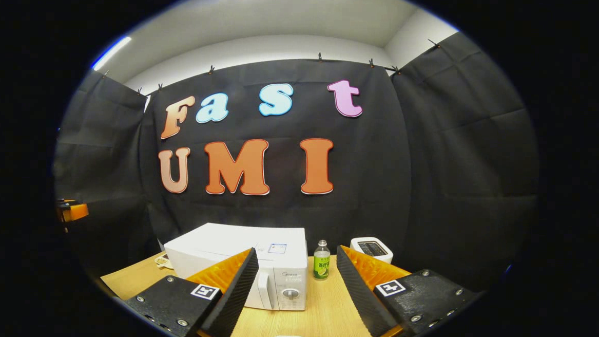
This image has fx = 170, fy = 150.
Q1. Which has more distance from the camera: the spot at pixel (328, 59) or the spot at pixel (352, 205)?
A1. the spot at pixel (328, 59)

Q2. distance from the spot at pixel (256, 83) to the spot at pixel (237, 134)?
A2. approx. 41 centimeters

Q3. The spot at pixel (317, 170) from the spot at pixel (328, 59), distance?
A3. approx. 95 centimeters

Q4. Measure the straight-line distance from the spot at pixel (233, 95) to the spot at pixel (200, 158).
A4. approx. 49 centimeters

Q5. Please report the distance between the lens and the spot at pixel (237, 134).
A5. approx. 87 centimeters

Q6. Give me the range from the camera to the spot at pixel (233, 95).
A6. approx. 88 centimeters

Q7. How far off is the spot at pixel (200, 158) from whoever took this picture?
A7. approx. 85 centimeters

Q8. Looking at this photo, what's the depth of the spot at pixel (256, 83)?
A8. approx. 90 centimeters

